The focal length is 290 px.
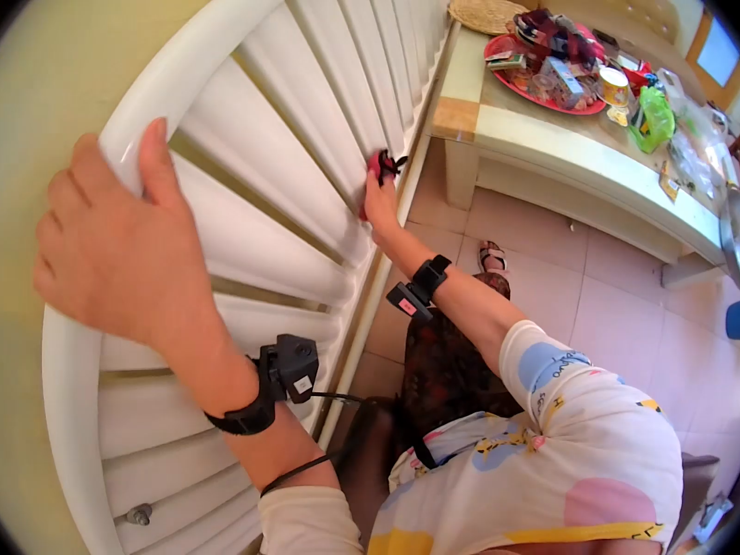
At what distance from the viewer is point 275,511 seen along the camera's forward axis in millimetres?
186

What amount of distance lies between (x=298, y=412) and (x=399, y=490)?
306 mm

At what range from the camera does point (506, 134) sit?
1.653ft

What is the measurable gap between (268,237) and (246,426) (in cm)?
17.7

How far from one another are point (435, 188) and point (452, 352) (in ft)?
2.31

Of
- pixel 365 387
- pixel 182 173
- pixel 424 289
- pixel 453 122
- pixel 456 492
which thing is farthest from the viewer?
pixel 365 387

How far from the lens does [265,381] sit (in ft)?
0.61

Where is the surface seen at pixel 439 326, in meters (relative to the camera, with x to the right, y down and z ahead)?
(0.134, 0.095, 0.535)

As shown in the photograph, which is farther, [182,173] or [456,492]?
[456,492]

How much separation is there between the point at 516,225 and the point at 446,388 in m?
0.73

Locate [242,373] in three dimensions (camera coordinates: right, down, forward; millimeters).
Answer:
(-82, 61, 162)

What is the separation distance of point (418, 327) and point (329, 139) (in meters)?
0.39

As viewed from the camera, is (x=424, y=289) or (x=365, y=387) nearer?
(x=424, y=289)

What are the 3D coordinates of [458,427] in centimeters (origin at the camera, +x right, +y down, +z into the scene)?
(16.0, 26.8, 44.1)

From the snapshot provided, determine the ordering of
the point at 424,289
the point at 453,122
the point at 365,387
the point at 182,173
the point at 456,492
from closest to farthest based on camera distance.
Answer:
the point at 182,173 → the point at 456,492 → the point at 424,289 → the point at 453,122 → the point at 365,387

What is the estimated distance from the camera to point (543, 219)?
0.92m

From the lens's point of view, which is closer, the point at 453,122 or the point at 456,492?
the point at 456,492

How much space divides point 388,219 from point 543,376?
0.927 ft

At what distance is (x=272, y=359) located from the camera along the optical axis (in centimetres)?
20.2

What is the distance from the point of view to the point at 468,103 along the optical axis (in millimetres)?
539

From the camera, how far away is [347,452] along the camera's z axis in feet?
1.88

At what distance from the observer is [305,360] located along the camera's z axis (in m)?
0.19

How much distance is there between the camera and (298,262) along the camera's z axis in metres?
0.34
